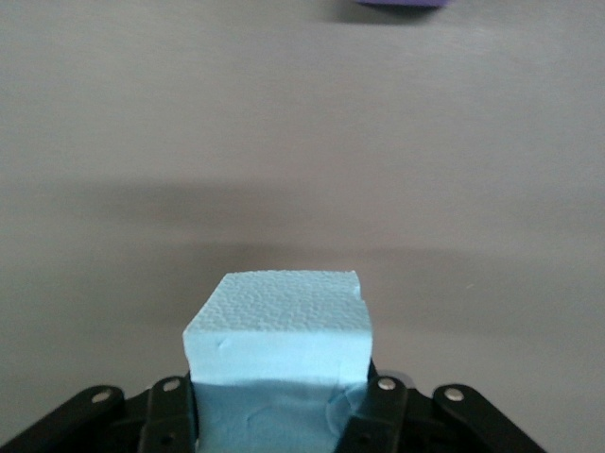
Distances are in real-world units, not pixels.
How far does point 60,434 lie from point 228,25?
0.251 metres

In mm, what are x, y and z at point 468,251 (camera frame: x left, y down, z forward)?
(-133, 19, 296)

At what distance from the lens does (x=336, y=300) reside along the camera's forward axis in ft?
0.444

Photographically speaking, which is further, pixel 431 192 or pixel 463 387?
pixel 431 192

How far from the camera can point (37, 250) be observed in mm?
308

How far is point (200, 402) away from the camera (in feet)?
0.379

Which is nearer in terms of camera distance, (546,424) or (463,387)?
(463,387)

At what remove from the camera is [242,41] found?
0.255 meters

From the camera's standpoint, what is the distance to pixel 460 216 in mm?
287

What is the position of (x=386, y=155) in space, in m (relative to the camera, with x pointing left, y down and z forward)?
(-0.061, -0.055, 0.275)

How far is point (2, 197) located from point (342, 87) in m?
0.286

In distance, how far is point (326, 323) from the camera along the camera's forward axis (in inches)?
4.68

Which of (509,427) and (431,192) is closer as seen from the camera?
(509,427)

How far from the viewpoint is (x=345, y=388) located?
4.48 inches

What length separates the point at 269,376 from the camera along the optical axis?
11.3 centimetres

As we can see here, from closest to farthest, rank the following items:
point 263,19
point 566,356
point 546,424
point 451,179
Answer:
1. point 263,19
2. point 451,179
3. point 566,356
4. point 546,424

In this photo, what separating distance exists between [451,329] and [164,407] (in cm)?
27.4

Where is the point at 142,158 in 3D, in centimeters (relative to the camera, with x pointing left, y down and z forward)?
(12.6, -5.4, 28.2)

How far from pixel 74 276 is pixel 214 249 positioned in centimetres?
12.8

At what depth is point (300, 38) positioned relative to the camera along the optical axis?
9.97 inches

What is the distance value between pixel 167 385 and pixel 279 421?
38 mm

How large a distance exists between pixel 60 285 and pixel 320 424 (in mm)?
299

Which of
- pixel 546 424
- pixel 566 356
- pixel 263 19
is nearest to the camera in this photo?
pixel 263 19
